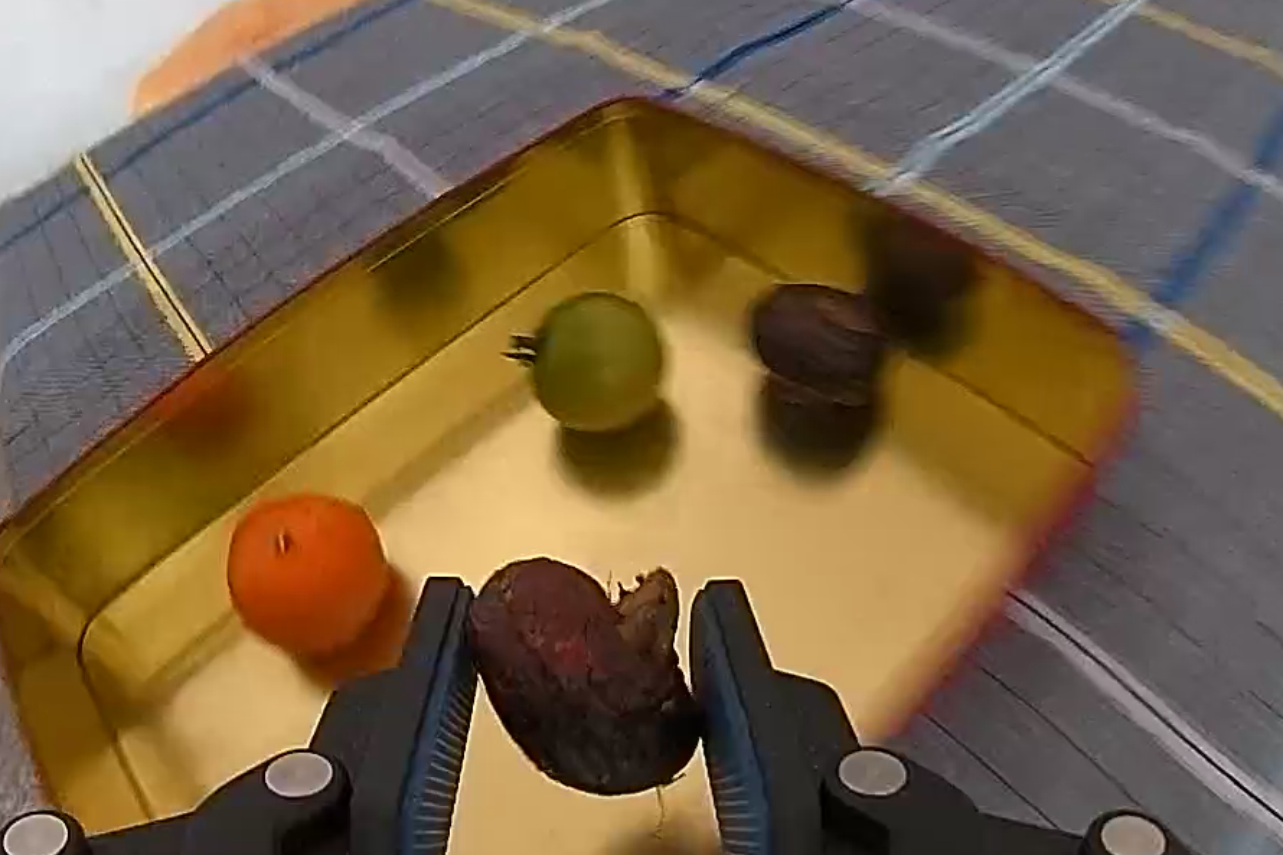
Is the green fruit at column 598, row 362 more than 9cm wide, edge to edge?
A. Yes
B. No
B

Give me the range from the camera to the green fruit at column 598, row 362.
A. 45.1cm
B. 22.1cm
B

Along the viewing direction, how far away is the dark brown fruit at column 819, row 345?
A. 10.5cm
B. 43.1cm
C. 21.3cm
C

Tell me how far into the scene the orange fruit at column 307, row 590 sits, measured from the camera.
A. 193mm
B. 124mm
A

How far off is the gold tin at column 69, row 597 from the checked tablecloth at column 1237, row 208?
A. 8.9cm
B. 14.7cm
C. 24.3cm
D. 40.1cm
D

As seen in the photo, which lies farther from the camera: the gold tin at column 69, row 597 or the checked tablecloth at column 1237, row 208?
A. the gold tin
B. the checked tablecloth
B

